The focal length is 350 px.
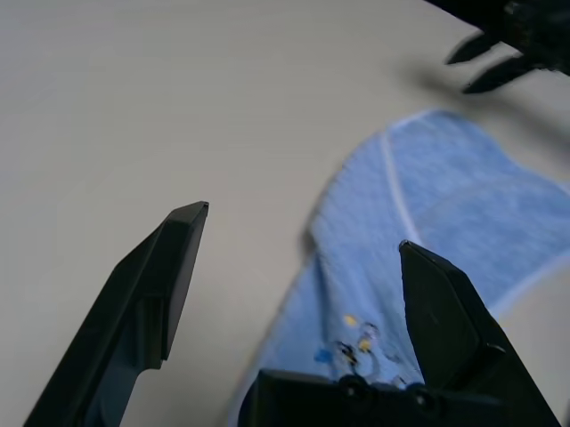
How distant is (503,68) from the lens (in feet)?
1.186

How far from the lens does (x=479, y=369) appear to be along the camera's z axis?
81 mm

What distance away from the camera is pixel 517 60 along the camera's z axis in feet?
1.160

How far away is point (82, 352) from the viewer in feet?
0.203

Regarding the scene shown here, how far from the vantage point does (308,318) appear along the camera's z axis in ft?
0.701

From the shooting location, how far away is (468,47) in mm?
382

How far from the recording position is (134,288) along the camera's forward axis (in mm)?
77
